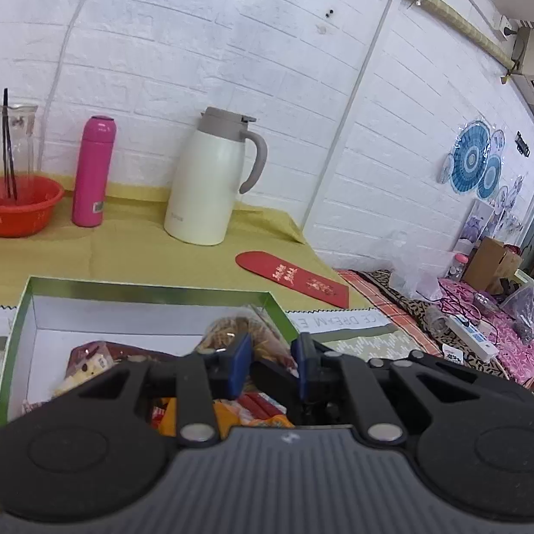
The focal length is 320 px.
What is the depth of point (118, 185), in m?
0.569
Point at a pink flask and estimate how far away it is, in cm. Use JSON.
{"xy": [92, 172], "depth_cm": 46.0}
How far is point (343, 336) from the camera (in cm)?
48.3
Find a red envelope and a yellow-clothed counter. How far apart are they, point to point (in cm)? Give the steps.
Red envelope: pixel (293, 277), depth ≈ 60.9 cm
Yellow-clothed counter: pixel (120, 243), depth ≈ 49.8 cm
Offset across the image ≈ 30.7 cm
Depth offset = 60.9 - 49.8 = 11.1 cm
Distance = sqrt(offset across the image^2 + depth offset^2) = sqrt(30.7^2 + 11.1^2) = 32.6 cm
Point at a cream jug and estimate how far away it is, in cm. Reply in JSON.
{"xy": [208, 178], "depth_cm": 55.5}
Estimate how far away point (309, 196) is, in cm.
83.4
